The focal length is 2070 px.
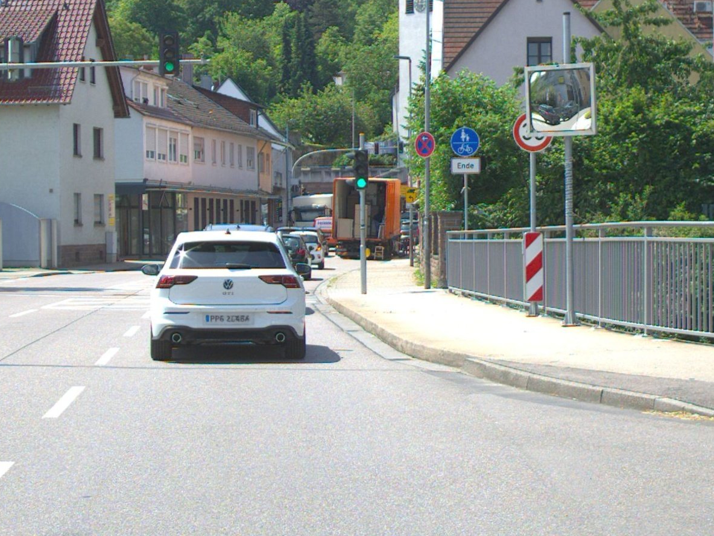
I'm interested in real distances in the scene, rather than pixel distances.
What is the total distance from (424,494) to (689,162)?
35.1m

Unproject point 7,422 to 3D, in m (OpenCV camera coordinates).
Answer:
(-2.69, 1.19, 15.89)

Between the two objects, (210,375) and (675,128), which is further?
(675,128)

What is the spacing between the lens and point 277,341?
74.8 ft

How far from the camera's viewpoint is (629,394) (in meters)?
17.1

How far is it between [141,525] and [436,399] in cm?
733

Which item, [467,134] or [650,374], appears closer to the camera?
[650,374]

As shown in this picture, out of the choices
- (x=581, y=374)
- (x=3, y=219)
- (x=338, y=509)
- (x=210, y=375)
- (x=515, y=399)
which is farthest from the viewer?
(x=3, y=219)

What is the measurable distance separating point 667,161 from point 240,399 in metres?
29.7

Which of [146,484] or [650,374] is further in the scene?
[650,374]

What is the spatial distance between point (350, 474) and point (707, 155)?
36.4 metres

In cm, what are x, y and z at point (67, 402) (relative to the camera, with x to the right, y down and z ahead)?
(-247, 115, 1763)

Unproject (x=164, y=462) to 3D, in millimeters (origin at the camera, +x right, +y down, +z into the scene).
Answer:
(-1253, 1257, 13447)

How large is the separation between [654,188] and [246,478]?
113ft

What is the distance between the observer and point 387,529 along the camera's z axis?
10.7 m

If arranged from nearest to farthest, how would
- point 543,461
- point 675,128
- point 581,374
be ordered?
point 543,461 → point 581,374 → point 675,128

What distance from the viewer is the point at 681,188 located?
46170mm

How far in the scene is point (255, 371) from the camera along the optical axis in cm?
2109

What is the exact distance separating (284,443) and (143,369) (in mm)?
7162

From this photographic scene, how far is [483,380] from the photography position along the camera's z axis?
1989cm

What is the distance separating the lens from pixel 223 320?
22.1 metres

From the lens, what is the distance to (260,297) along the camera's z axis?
22345 millimetres

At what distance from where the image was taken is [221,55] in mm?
47405
